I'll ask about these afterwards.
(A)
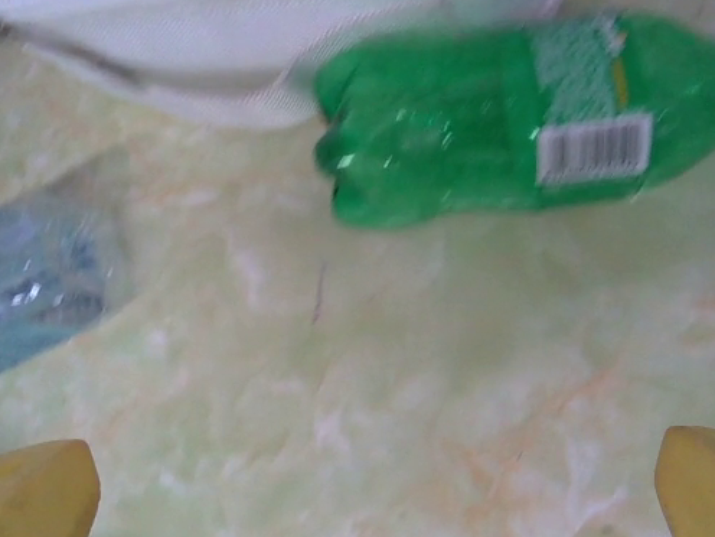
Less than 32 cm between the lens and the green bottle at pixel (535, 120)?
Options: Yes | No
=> Yes
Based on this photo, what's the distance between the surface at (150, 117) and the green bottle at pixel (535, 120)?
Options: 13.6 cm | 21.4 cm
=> 21.4 cm
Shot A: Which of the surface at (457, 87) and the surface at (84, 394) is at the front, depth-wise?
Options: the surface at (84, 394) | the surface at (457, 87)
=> the surface at (457, 87)
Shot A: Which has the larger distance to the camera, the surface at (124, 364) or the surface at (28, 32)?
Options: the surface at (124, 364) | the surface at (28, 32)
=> the surface at (124, 364)
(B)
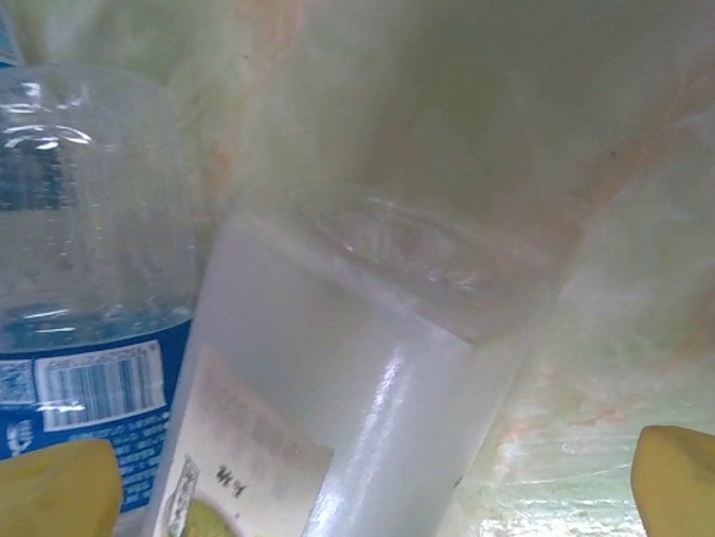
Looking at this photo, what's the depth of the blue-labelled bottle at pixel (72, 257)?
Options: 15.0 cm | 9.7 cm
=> 15.0 cm
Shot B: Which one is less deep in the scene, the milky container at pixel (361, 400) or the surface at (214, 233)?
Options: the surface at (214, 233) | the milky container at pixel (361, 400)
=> the milky container at pixel (361, 400)
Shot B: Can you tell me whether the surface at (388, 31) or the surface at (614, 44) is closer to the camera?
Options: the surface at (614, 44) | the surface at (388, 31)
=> the surface at (614, 44)
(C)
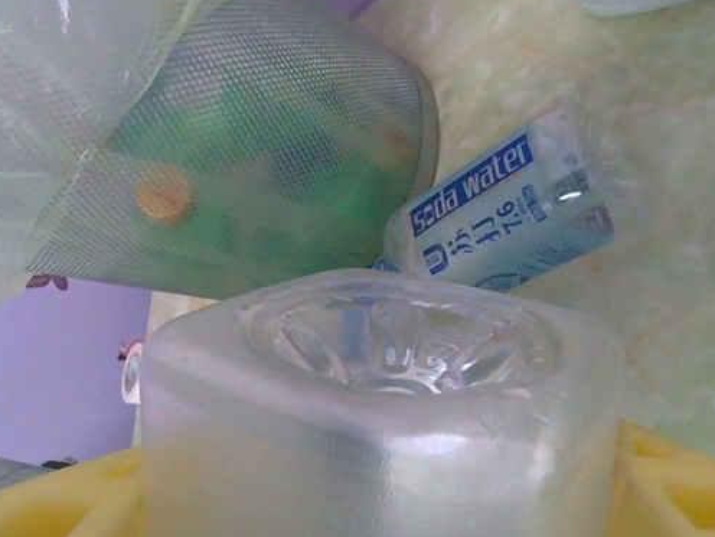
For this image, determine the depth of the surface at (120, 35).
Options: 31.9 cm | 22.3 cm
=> 22.3 cm
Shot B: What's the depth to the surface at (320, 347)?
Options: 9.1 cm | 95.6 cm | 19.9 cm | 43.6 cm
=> 9.1 cm
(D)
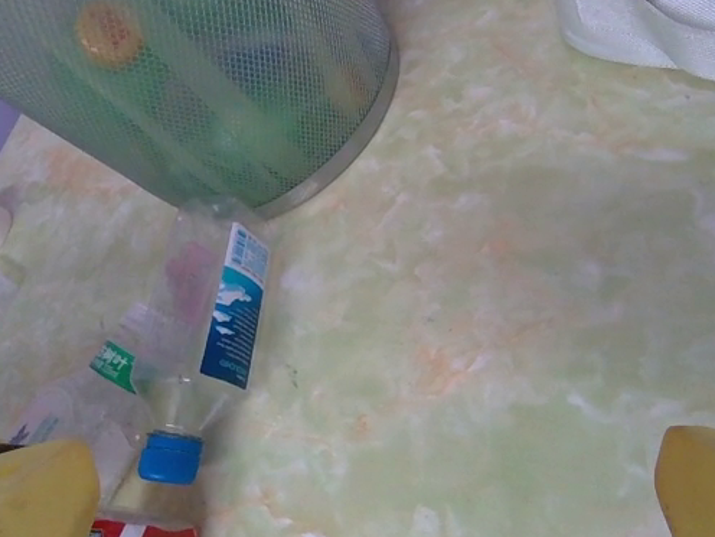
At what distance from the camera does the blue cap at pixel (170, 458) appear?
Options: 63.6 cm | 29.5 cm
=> 29.5 cm
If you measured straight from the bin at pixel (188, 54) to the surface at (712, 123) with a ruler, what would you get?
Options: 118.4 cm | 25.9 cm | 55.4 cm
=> 25.9 cm
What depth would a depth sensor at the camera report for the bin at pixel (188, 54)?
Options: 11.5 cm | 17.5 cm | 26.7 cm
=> 26.7 cm
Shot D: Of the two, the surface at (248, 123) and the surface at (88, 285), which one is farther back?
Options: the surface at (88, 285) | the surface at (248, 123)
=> the surface at (88, 285)
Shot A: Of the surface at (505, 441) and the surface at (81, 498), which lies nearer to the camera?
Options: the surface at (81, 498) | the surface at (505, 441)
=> the surface at (81, 498)
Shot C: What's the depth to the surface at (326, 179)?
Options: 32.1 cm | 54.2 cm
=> 32.1 cm
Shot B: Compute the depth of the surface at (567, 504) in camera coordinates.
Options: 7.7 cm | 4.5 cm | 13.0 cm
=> 13.0 cm
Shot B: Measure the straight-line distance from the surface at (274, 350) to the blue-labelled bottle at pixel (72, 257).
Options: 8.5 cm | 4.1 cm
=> 8.5 cm
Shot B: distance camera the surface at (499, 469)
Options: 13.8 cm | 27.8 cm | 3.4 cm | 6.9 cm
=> 13.8 cm
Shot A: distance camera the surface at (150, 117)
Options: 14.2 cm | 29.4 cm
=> 29.4 cm
